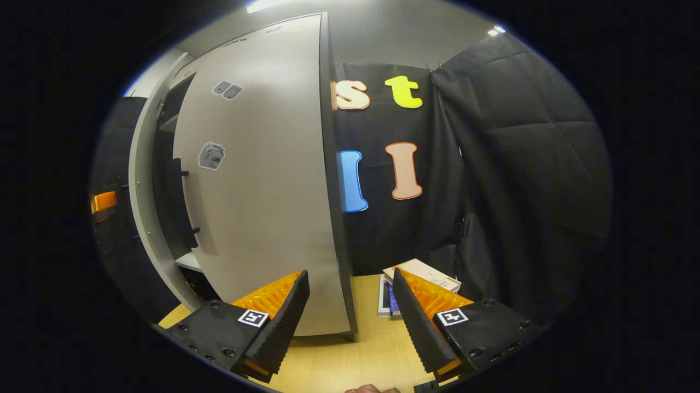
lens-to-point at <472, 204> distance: 70.0 centimetres
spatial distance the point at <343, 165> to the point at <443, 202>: 52.5 centimetres
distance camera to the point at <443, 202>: 77.5 centimetres
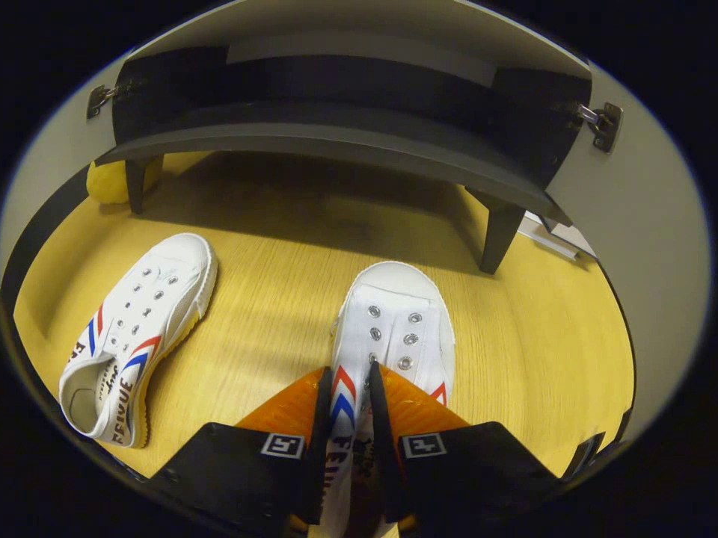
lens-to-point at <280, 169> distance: 31.8 centimetres
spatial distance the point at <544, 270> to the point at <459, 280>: 18.6 centimetres
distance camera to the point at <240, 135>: 12.8 centimetres
